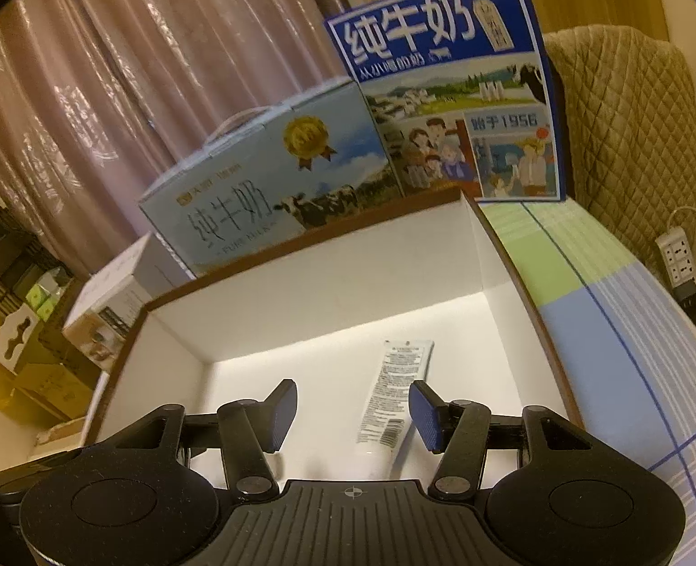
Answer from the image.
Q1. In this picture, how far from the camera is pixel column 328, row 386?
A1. about 30.2 cm

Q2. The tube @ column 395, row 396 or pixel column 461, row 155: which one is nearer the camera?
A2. the tube @ column 395, row 396

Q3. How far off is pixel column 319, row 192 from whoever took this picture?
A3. about 37.0 cm

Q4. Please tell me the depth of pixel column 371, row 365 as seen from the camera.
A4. about 30.1 cm

